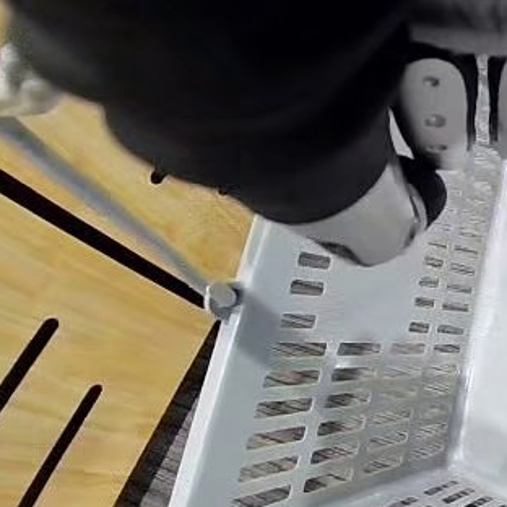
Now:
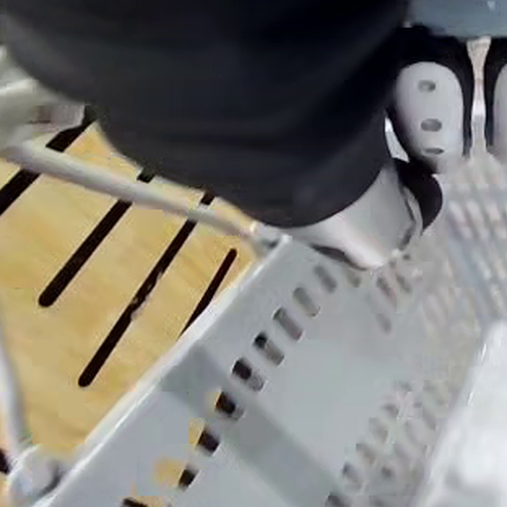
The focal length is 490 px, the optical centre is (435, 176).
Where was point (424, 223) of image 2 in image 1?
on the gripper
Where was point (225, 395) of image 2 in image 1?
hidden
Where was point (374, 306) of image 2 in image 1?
hidden
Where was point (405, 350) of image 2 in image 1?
hidden
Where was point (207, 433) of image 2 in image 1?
hidden
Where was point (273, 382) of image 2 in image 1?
hidden
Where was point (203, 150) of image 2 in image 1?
on the gripper
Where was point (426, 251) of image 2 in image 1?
hidden
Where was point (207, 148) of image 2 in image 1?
on the gripper
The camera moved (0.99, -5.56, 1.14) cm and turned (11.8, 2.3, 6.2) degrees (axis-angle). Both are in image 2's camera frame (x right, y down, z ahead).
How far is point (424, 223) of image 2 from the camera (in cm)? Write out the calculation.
Match in image 1: it moves with the camera, so can't triangulate
Estimated depth ≈ 11.9 cm
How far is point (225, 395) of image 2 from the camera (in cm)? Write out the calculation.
Match in image 1: hidden, so can't triangulate
Estimated depth ≈ 21.9 cm
